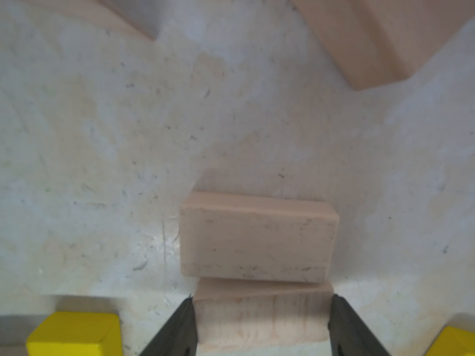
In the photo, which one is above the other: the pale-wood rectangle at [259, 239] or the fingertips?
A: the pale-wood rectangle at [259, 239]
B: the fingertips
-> A
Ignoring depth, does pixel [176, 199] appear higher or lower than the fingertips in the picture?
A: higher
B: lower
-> A
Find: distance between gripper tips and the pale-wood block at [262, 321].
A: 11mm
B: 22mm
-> A
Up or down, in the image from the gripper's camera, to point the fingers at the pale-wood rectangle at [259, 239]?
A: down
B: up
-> B
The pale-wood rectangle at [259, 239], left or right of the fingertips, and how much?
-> left by 3mm
